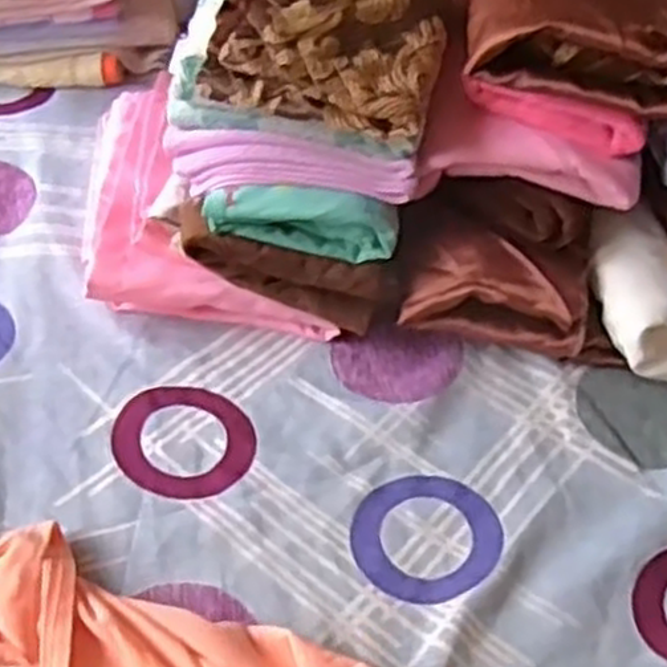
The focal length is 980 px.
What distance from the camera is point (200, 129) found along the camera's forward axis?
65.5 cm

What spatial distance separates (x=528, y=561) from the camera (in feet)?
2.048

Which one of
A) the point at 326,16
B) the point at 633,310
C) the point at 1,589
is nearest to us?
the point at 1,589

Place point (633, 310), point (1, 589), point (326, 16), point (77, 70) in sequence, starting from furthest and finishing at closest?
point (77, 70), point (633, 310), point (326, 16), point (1, 589)

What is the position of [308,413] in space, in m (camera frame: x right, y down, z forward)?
(-0.018, 0.055, 0.674)

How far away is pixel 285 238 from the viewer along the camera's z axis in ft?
2.158

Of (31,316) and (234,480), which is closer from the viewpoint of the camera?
(234,480)

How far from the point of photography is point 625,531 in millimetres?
632

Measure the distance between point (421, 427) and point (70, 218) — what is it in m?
0.322

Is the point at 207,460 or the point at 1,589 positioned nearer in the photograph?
the point at 1,589

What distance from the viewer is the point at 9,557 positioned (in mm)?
549

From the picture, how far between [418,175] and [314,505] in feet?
0.752

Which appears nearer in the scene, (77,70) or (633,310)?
(633,310)

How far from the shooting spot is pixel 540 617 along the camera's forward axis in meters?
0.596

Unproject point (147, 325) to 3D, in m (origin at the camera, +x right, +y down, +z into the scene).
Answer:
(-0.136, -0.006, 0.703)

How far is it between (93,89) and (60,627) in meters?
0.519

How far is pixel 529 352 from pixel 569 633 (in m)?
0.209

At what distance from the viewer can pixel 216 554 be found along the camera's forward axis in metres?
0.598

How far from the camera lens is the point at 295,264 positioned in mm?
659

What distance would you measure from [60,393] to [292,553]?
19.7 cm

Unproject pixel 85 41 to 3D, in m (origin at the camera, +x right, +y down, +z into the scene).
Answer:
(-0.217, -0.255, 0.838)

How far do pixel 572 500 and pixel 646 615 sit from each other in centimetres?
8.2

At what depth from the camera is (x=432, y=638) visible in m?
0.579
